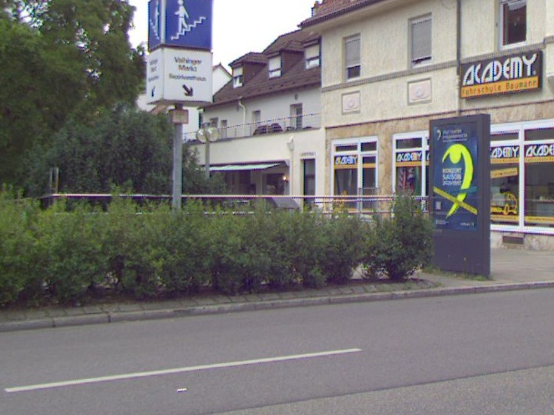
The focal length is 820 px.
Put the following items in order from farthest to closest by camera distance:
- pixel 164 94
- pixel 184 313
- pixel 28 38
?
pixel 28 38 > pixel 164 94 > pixel 184 313

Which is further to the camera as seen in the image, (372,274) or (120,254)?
(372,274)

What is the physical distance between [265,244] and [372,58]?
16.6 meters

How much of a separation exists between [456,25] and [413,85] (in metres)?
2.48

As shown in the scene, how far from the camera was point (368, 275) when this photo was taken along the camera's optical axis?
12.2 metres

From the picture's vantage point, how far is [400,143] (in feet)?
82.4

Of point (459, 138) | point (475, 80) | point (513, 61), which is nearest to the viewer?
point (459, 138)

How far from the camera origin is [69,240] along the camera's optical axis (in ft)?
32.4

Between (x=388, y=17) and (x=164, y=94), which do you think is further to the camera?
(x=388, y=17)

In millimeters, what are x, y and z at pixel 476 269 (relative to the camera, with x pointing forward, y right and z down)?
(13054, 3215, 953)

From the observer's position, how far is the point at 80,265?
9887mm

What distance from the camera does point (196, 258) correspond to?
10568mm

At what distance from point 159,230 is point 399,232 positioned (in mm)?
3565

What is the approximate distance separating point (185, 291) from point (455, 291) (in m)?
3.89

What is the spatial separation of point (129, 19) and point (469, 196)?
2908 cm

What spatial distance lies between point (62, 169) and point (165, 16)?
506 cm

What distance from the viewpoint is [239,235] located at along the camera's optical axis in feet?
36.1

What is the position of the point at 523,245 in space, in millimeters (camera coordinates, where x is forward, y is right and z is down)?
(19890, 6070, 890)

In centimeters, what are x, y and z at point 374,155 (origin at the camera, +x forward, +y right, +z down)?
(2637, 318, -160)

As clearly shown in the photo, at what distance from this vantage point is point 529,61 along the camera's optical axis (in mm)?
19916

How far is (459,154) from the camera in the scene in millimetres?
13413

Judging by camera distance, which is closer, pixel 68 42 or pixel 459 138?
pixel 459 138

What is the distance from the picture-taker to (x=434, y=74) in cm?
2362
